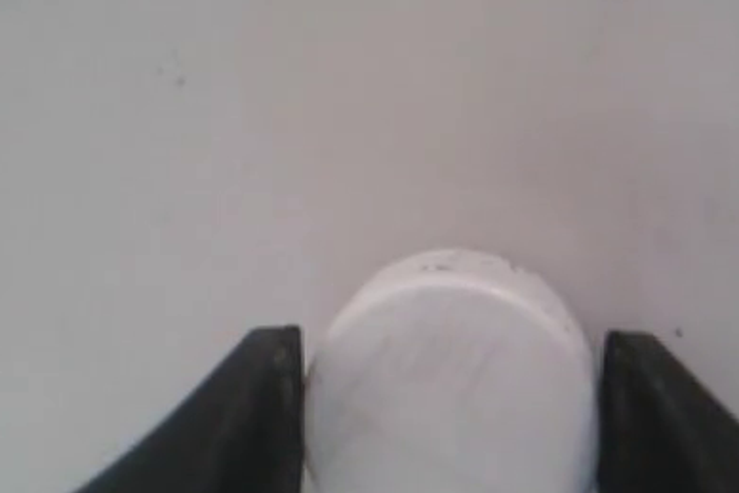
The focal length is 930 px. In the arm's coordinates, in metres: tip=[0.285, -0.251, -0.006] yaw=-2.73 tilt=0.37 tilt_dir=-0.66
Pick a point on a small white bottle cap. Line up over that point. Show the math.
Small white bottle cap: at (452, 433)
Where the gripper would land: (464, 401)
Gap right in the picture ≈ 0.001 m
Gap up in the picture ≈ 0.001 m
Picture right, in the arm's axes = (cos(yaw), sin(yaw)) = (cos(-2.73), sin(-2.73)) = (-0.916, -0.400)
Picture up, in the arm's axes = (-sin(yaw), cos(yaw)) = (0.400, -0.916)
Move = gap right * picture right + gap up * picture up = 0.001 * (-0.916, -0.400) + 0.001 * (0.400, -0.916) = (-0.001, -0.001) m
New position = tip + move = (0.285, -0.251) + (-0.001, -0.001) = (0.284, -0.252) m
Distance to move = sqrt((-0.001)^2 + (-0.001)^2) = 0.001 m
Already lined up (within 0.02 m)? 0.001 < 0.02, so yes
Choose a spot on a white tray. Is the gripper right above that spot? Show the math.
White tray: at (703, 23)
Where the gripper would land: (464, 401)
Gap right in the picture ≈ 0.030 m
Gap up in the picture ≈ 0.049 m
Picture right, in the arm's axes = (cos(yaw), sin(yaw)) = (cos(-2.73), sin(-2.73)) = (-0.916, -0.400)
Picture up, in the arm's axes = (-sin(yaw), cos(yaw)) = (0.400, -0.916)
Move = gap right * picture right + gap up * picture up = 0.030 * (-0.916, -0.400) + 0.049 * (0.400, -0.916) = (-0.008, -0.057) m
New position = tip + move = (0.285, -0.251) + (-0.008, -0.057) = (0.277, -0.308) m
Distance to move = sqrt((-0.008)^2 + (-0.057)^2) = 0.058 m
Lined up (within 0.02 m)? 0.058 >= 0.02, so no
